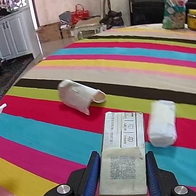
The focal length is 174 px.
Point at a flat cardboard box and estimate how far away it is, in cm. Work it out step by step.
Position in the image: (123, 154)
Endpoints: (101, 155), (144, 155)
Apparent size = 144 − 101 = 43 px
True size ≈ 3.0 cm
Distance = focal length × true size / apparent size = 174 × 3.0 / 43 = 12.1 cm
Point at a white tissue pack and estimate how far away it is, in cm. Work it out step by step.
Position in the image: (162, 123)
Endpoints: (148, 123), (175, 123)
Apparent size = 175 − 148 = 27 px
True size ≈ 4.2 cm
Distance = focal length × true size / apparent size = 174 × 4.2 / 27 = 27.1 cm
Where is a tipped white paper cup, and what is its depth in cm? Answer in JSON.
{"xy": [79, 96], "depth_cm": 31.8}
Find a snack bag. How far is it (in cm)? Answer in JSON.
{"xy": [174, 7], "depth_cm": 68.0}
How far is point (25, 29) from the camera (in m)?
2.453
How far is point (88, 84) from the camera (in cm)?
41.1
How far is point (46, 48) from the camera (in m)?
3.225
